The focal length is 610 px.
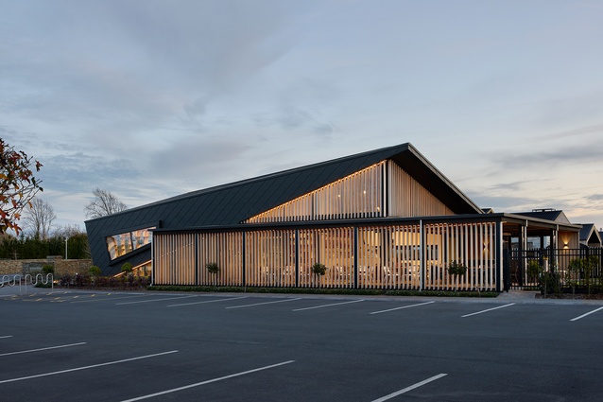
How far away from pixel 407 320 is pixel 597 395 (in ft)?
27.7

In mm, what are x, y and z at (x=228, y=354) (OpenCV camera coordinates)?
(-1285, 2686, 10664)

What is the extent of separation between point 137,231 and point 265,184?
391 inches

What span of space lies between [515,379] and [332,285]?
1994 cm

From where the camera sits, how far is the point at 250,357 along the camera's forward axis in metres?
10.3

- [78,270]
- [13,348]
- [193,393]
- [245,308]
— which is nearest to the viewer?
[193,393]

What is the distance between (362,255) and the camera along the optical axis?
90.2 feet

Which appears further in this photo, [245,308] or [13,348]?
[245,308]

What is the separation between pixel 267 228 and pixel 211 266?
3.68 m

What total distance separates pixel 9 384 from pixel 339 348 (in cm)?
543

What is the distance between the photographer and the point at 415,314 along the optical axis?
1705cm

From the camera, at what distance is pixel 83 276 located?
36.1 m

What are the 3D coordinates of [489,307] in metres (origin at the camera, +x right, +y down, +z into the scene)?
(5.78, 3.29, 18.73)

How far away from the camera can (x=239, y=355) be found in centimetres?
1055

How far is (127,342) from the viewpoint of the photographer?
1226 cm

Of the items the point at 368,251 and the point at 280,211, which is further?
the point at 280,211

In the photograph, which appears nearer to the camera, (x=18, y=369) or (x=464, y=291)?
(x=18, y=369)

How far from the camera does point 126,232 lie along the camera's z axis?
38.6 metres

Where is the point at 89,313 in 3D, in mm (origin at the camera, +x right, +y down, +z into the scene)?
(-6610, 3504, 18938)

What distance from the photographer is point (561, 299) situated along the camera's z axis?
69.9 ft

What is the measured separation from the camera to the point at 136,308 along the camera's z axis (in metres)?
20.5

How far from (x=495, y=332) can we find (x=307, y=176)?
19872 mm

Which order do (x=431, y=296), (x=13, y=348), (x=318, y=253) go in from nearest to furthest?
(x=13, y=348) < (x=431, y=296) < (x=318, y=253)
